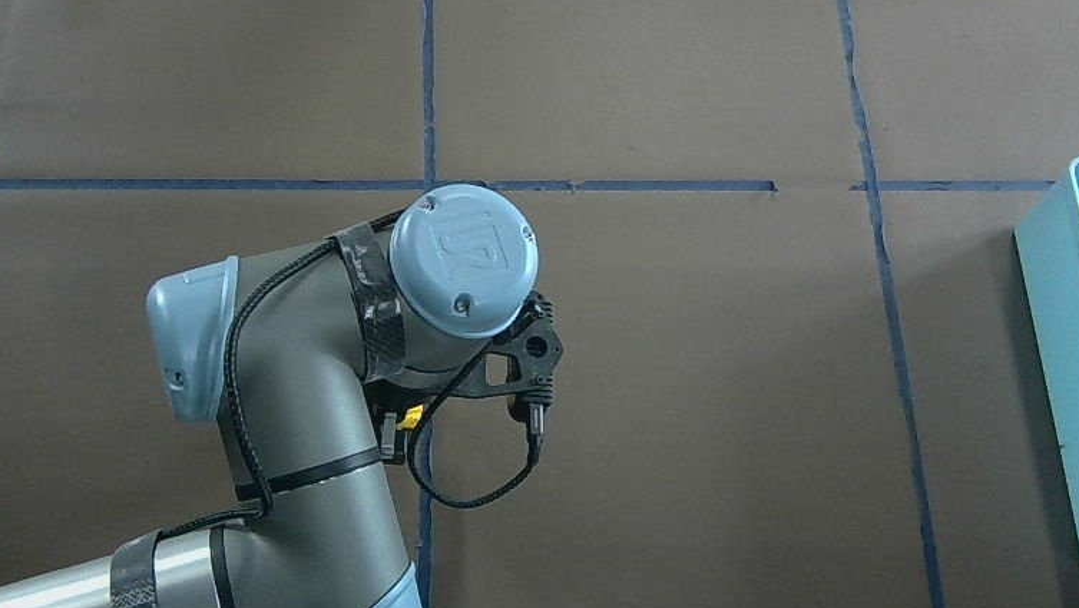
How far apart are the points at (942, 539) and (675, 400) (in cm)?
23.2
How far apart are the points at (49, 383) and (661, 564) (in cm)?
51.7
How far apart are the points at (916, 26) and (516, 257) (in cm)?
67.1
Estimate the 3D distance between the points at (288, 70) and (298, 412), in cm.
54.0
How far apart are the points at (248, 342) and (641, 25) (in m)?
0.632
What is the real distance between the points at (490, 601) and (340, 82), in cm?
48.4
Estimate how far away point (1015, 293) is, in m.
0.863
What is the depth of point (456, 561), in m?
0.785
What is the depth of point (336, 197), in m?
0.893
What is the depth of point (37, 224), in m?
0.884
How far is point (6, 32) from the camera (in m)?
0.947
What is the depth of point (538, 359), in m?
0.660
